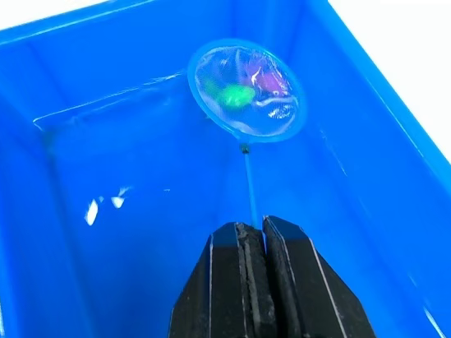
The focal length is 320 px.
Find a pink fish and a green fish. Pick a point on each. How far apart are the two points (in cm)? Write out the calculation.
Pink fish: pixel (271, 81), depth ≈ 16.8 cm
Green fish: pixel (234, 96), depth ≈ 17.2 cm
Difference in the image plane ≈ 2.0 cm
Depth difference = 17.2 − 16.8 = 0.4 cm
Total distance = √(difference in the image plane² + depth difference²) = √(2.0² + 0.4²) = 2.0 cm
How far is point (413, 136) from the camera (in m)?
0.140
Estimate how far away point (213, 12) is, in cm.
19.3
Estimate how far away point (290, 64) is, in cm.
20.4
